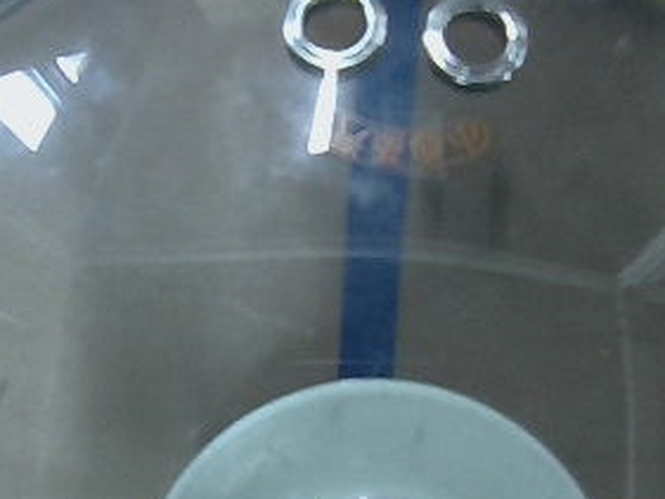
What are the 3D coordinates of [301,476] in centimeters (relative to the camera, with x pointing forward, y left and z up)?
(15.5, 0.4, -3.2)

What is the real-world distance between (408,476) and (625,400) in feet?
0.221

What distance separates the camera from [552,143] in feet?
0.670

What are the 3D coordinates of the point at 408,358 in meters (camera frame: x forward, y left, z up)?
(0.204, -0.014, -0.020)

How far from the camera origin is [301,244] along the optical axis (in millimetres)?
202

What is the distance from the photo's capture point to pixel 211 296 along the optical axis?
0.660 ft

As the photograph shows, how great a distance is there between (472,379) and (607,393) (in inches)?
1.00

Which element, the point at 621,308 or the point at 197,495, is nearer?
the point at 197,495

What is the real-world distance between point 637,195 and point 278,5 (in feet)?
0.241

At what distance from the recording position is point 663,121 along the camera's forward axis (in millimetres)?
205

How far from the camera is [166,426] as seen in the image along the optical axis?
202 millimetres

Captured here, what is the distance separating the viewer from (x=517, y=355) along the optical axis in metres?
0.205

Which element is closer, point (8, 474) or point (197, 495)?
point (197, 495)

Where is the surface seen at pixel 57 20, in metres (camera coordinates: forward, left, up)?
(0.197, 0.048, 0.040)

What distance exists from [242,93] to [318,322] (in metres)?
0.043

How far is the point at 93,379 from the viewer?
0.201 m

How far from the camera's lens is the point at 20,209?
19.8cm

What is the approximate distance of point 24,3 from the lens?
0.646 feet

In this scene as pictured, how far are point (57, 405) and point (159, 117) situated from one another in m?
0.056

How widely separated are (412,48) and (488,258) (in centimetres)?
4.0
